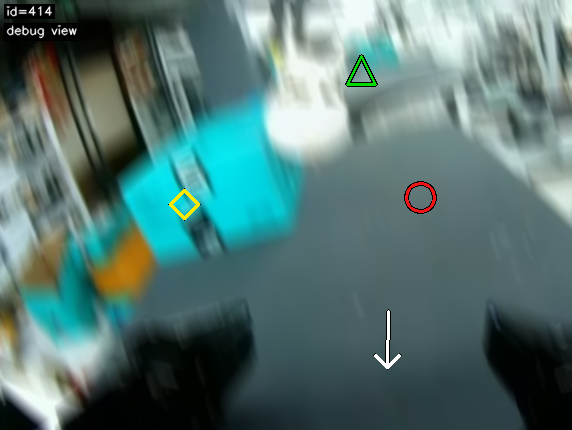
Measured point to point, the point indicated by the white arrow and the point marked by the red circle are 30 centimeters apart.
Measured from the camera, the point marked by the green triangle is 262 centimeters away.
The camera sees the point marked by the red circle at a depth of 48 centimeters.
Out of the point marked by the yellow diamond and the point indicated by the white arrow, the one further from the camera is the point marked by the yellow diamond.
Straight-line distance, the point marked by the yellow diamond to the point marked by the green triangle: 257 centimeters.
